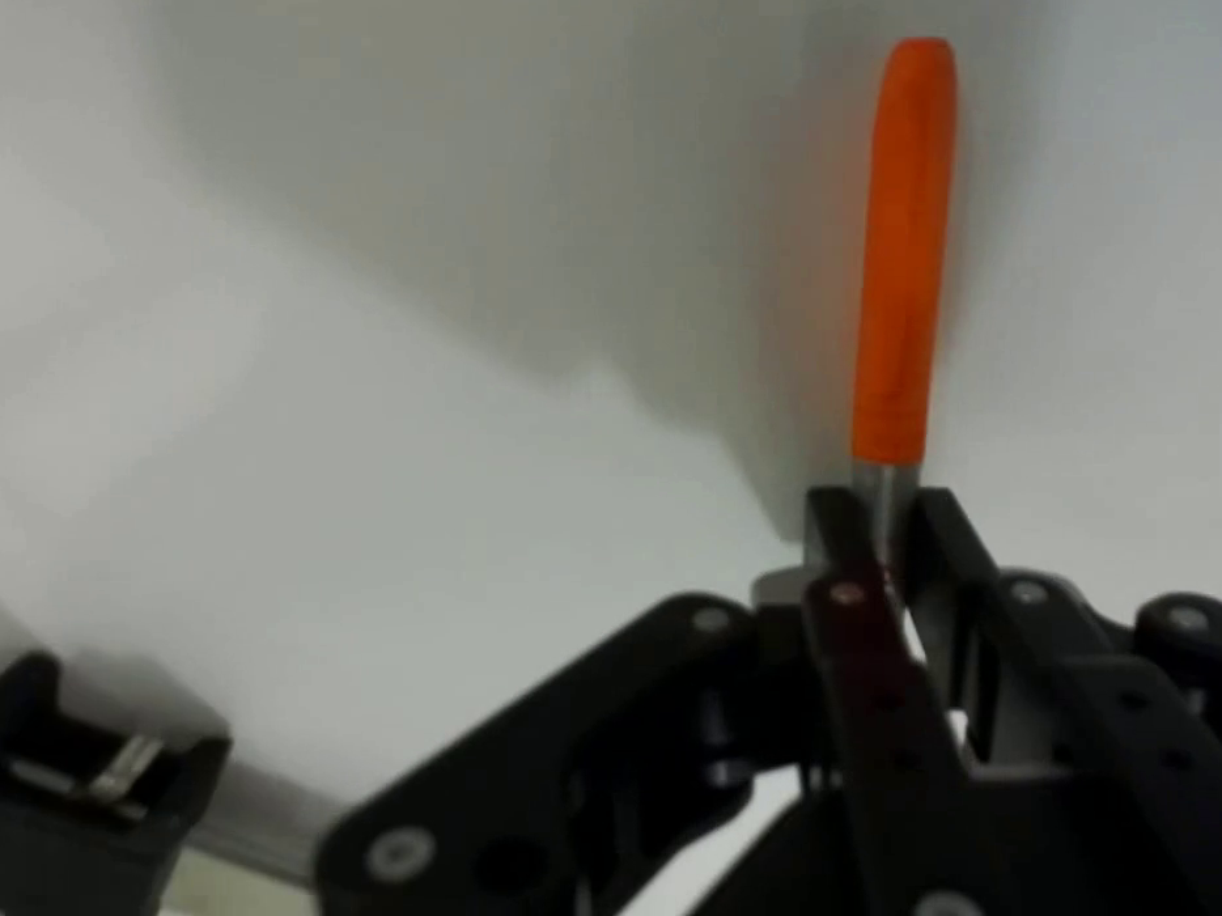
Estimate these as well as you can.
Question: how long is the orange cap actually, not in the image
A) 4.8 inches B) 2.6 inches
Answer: B

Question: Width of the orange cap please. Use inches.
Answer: 0.5 inches

